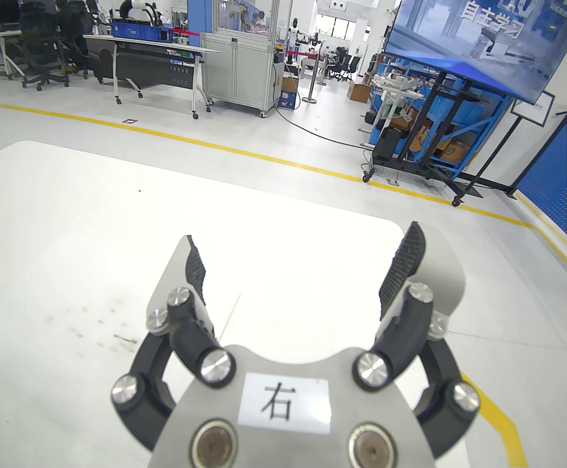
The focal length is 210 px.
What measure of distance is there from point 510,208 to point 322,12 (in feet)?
21.863

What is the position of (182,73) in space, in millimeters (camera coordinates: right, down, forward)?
(-1317, -1859, 2505)

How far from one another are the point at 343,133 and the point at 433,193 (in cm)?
173.8

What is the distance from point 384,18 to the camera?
5267 millimetres

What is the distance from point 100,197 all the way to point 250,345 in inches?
15.79

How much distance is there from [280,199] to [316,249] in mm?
155

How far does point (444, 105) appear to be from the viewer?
7.172ft

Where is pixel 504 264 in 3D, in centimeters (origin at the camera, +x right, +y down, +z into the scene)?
(162.3, 30.5, 152.2)

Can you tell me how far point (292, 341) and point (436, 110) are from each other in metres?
2.988

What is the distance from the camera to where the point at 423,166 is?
2348 mm

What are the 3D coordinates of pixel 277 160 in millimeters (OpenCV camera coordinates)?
(-106, -694, 2301)

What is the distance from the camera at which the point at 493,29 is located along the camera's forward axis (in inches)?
58.41

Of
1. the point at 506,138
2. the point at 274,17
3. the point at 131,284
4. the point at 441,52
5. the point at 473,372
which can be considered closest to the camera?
the point at 131,284

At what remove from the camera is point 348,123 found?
383.4cm

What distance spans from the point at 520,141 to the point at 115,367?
140.13 inches

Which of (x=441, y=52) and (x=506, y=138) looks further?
(x=506, y=138)

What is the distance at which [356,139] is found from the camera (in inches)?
127.86

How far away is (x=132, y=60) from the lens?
2428 millimetres

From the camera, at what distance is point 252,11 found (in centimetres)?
256.0

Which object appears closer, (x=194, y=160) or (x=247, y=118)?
(x=194, y=160)

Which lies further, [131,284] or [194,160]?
[194,160]

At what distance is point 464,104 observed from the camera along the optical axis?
6.983 feet

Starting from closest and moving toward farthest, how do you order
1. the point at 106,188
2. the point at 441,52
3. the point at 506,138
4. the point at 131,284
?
the point at 131,284, the point at 106,188, the point at 441,52, the point at 506,138
